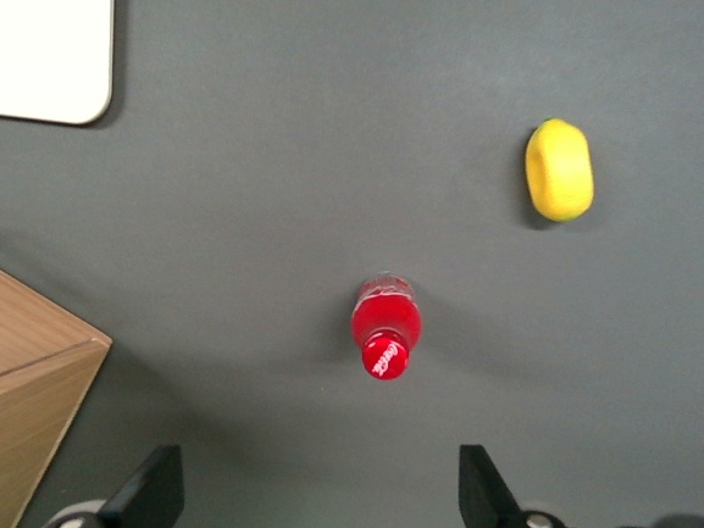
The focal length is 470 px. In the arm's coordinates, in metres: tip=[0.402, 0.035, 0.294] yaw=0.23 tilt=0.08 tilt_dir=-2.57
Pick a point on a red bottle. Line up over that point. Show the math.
Red bottle: at (386, 316)
Where the gripper would land: (351, 330)
Error right in the picture ≈ 0.024 m
Error up in the picture ≈ 0.012 m
Picture right, in the arm's axes = (cos(yaw), sin(yaw)) = (cos(0.23), sin(0.23)) = (0.974, 0.228)
Picture up, in the arm's axes = (-sin(yaw), cos(yaw)) = (-0.228, 0.974)
Move = error right * picture right + error up * picture up = 0.024 * (0.974, 0.228) + 0.012 * (-0.228, 0.974) = (0.021, 0.017) m
Goal = tip + move = (0.402, 0.035) + (0.021, 0.017) = (0.423, 0.052) m
Length of the move = sqrt(0.021^2 + 0.017^2) = 0.027 m
Lined up before the move (within 0.02 m)? 0.027 >= 0.02, so no
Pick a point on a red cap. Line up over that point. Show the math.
Red cap: at (383, 353)
Where the gripper would land: (351, 330)
Error right in the picture ≈ 0.023 m
Error up in the picture ≈ 0.001 m
Picture right, in the arm's axes = (cos(yaw), sin(yaw)) = (cos(0.23), sin(0.23)) = (0.974, 0.228)
Picture up, in the arm's axes = (-sin(yaw), cos(yaw)) = (-0.228, 0.974)
Move = error right * picture right + error up * picture up = 0.023 * (0.974, 0.228) + 0.001 * (-0.228, 0.974) = (0.022, 0.006) m
Goal = tip + move = (0.402, 0.035) + (0.022, 0.006) = (0.424, 0.041) m
Length of the move = sqrt(0.022^2 + 0.006^2) = 0.023 m
Lined up before the move (within 0.02 m)? 0.023 >= 0.02, so no
